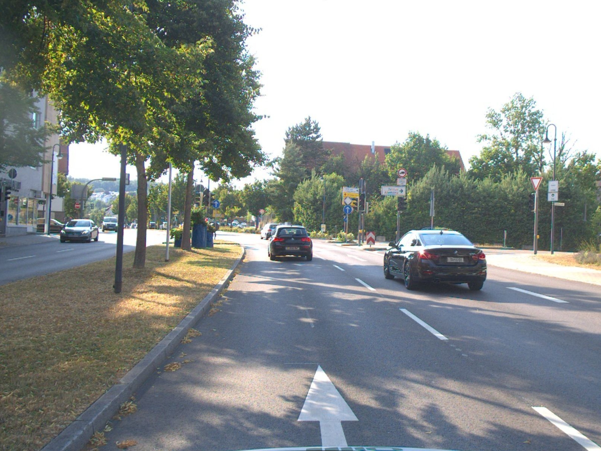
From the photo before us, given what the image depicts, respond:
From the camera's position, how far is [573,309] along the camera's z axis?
37.4 feet

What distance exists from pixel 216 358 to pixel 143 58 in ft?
13.5

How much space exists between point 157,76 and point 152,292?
5198 millimetres

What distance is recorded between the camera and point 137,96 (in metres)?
8.04

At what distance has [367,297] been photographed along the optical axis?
1276 cm

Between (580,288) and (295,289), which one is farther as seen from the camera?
(580,288)

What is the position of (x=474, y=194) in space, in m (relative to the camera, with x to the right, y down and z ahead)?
(16.30, -2.73, 56.09)

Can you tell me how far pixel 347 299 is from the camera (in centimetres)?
1244

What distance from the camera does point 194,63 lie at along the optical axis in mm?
8940

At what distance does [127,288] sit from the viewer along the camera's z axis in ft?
42.8

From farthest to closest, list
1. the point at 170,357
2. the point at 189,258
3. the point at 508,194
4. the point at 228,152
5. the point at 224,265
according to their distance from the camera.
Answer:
the point at 508,194 > the point at 228,152 > the point at 189,258 > the point at 224,265 > the point at 170,357

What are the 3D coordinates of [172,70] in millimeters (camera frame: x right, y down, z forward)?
(-1781, -2056, 8484)

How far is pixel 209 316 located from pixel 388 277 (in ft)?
28.2

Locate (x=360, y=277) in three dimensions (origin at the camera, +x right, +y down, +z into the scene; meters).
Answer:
(1.73, 1.43, 17.54)

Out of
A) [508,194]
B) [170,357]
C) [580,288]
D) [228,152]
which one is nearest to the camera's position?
[170,357]

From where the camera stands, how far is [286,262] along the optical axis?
24268 mm

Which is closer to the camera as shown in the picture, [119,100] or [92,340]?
[92,340]

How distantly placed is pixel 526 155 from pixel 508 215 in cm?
2780

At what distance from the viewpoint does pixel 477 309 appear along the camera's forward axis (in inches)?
438

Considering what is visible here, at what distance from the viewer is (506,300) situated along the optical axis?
12.6 m

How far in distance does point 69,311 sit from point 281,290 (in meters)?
5.38

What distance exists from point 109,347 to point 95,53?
3.72m

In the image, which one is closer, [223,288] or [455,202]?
[223,288]
